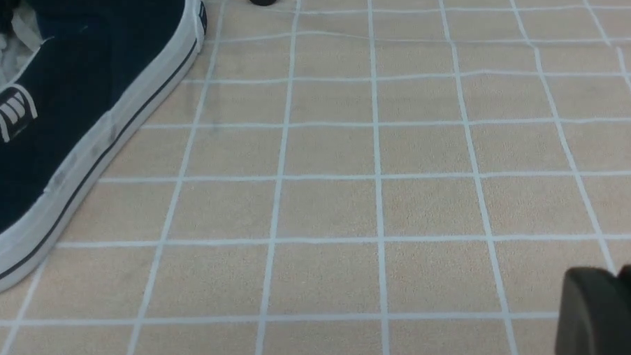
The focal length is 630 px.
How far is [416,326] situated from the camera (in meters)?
0.249

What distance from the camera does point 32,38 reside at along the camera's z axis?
14.28 inches

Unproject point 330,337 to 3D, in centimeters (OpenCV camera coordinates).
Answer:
(0.6, 6.2, 24.8)

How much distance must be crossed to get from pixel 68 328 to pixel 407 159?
0.168m

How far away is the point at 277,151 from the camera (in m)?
0.323

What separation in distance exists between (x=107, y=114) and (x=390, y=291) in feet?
0.539

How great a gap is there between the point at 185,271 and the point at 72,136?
87 millimetres

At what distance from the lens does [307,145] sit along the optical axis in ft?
1.066

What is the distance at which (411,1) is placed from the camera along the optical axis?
0.432 metres

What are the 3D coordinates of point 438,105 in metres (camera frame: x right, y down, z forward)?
(0.068, -0.040, 0.346)

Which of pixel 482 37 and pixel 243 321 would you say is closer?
pixel 243 321

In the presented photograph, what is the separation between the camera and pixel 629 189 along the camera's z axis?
294mm

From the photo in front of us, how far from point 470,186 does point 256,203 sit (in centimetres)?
10.2

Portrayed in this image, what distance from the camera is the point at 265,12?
16.65 inches

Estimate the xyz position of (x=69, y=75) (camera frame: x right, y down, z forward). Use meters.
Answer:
(-0.118, -0.049, 0.310)

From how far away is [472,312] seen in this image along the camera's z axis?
25.3 centimetres

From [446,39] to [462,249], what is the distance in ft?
0.558

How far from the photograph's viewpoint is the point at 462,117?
33.8 centimetres

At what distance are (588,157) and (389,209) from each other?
107 mm

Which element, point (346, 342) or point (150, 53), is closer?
point (346, 342)

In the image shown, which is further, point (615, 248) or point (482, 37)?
point (482, 37)
